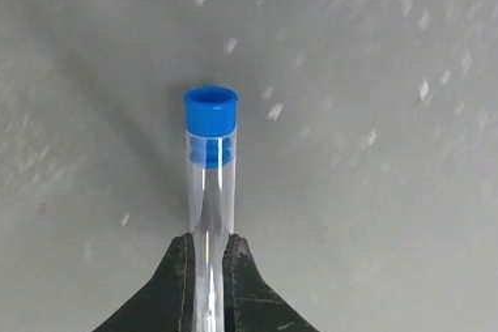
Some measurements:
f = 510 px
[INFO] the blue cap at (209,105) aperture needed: 1.3 cm
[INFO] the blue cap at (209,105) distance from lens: 12.6 cm
